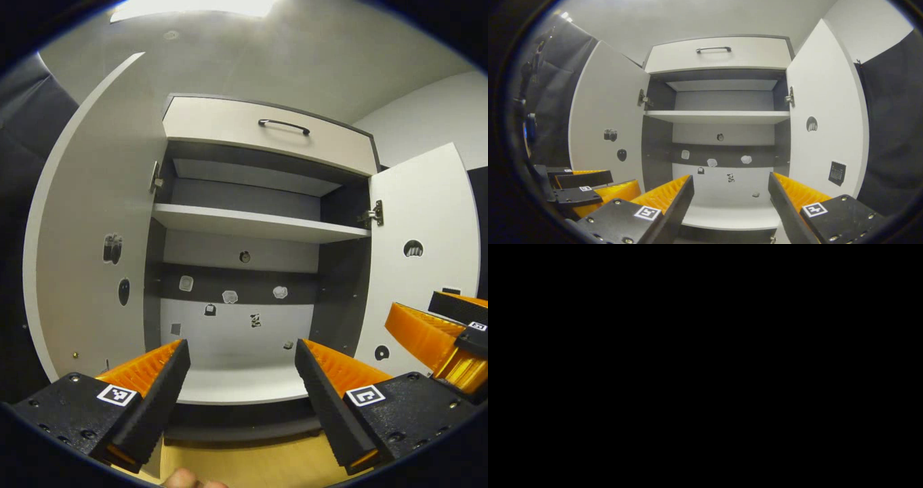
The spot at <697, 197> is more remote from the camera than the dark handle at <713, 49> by 22.5 cm.
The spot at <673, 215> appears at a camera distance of 8.1 cm.
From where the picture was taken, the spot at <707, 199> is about 64.8 cm away.
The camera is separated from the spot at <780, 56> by 38.4 cm.
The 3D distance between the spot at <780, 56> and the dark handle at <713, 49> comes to 23.2 cm.
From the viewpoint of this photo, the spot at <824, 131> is 20.0 cm away.
